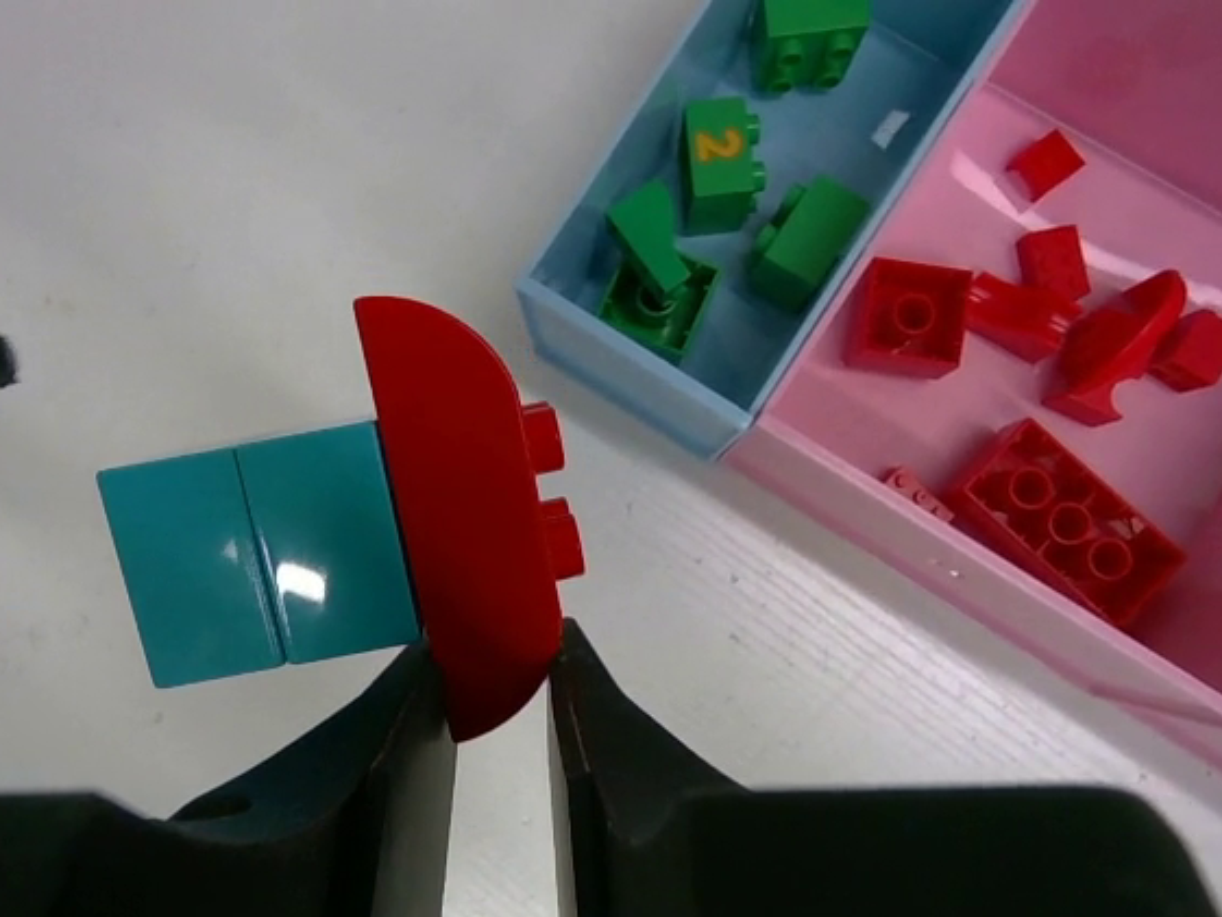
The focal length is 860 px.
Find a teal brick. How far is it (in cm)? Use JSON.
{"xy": [314, 484], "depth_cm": 11.7}
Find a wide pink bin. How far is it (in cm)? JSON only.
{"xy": [1127, 75], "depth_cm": 26.1}
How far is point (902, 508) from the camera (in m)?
0.220
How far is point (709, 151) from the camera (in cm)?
26.9
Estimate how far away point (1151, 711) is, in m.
0.256
